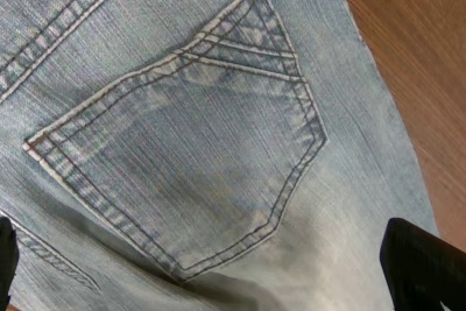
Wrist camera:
In a mirrored, selfie-style preview of this shot, which way from the denim at column 110, row 84 is the back pocket at column 182, row 153: right or left?
Answer: left
Sliding the back pocket at column 182, row 153 straight sideways in the image until it meets the denim at column 110, row 84, which direction would it travel: right or left?
Answer: left
